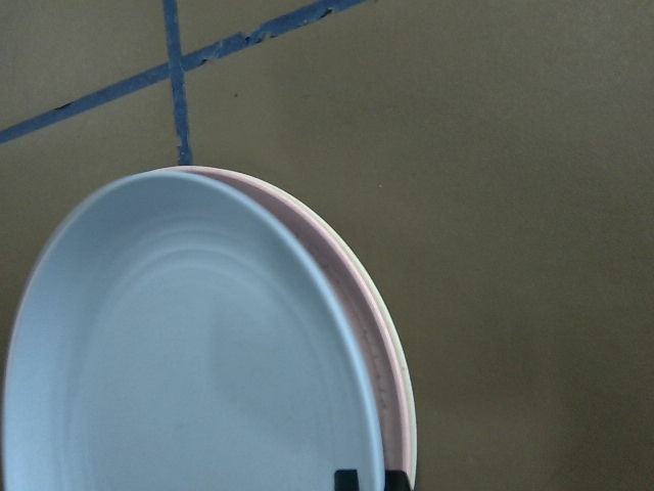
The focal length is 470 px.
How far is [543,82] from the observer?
0.677 ft

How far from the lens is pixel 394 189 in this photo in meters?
0.229

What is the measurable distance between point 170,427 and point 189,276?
7.1cm

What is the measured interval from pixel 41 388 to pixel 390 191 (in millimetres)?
205

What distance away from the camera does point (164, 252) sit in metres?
0.218

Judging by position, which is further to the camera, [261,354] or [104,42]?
[104,42]

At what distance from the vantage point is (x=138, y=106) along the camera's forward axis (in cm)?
29.7

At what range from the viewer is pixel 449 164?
221 millimetres

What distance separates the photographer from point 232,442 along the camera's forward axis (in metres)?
0.202

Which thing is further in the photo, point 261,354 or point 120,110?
point 120,110

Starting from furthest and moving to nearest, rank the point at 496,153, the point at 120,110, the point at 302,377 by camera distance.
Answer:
the point at 120,110 > the point at 496,153 > the point at 302,377

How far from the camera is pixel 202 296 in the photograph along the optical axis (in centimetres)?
21.1

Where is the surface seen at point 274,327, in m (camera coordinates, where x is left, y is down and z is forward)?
(0.022, 0.035, 0.196)

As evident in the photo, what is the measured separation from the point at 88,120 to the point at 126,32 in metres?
0.064

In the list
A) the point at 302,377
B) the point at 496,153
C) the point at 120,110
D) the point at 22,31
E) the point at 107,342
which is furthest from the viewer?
the point at 22,31

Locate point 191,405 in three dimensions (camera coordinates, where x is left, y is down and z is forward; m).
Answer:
(0.061, 0.073, 0.213)

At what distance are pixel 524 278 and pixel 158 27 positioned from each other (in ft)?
0.845

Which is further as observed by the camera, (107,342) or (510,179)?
(107,342)

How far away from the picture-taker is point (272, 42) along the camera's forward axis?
25.5cm

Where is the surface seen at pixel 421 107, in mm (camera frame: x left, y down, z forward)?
(-45, -65, 227)

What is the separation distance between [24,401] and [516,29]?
300 millimetres

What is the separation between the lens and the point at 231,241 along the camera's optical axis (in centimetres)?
20.4

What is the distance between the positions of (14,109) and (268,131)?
0.229 meters
